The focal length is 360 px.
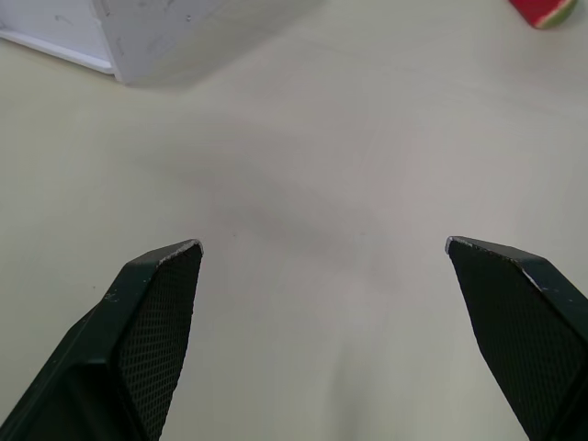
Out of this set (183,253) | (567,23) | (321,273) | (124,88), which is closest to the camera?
(183,253)

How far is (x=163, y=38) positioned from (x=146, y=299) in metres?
0.272

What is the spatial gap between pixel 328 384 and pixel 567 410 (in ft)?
0.339

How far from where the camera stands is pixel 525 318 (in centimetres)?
6.8

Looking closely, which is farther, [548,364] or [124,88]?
[124,88]

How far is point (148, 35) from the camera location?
26.3 cm

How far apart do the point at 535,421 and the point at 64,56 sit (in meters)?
0.328

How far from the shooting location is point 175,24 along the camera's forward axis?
11.32 inches

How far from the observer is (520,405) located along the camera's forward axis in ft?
0.234

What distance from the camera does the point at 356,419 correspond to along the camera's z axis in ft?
0.470

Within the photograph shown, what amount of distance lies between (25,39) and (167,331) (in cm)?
30.3

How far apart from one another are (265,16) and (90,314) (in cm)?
33.4

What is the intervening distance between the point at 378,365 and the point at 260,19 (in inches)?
12.06

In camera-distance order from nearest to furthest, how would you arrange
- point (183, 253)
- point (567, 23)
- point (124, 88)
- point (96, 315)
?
1. point (96, 315)
2. point (183, 253)
3. point (124, 88)
4. point (567, 23)

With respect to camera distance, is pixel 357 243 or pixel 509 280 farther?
pixel 357 243

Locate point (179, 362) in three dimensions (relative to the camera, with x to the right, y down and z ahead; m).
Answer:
(-0.026, 0.033, 0.082)

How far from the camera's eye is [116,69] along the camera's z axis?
0.252 meters

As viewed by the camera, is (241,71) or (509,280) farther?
(241,71)

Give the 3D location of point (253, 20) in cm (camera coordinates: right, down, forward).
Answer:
(-3.8, -17.6, 32.6)

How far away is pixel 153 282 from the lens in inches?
2.69

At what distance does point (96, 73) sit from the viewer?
267 mm

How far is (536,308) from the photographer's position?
66 mm

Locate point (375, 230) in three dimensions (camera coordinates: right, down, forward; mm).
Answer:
(43, 8, 194)
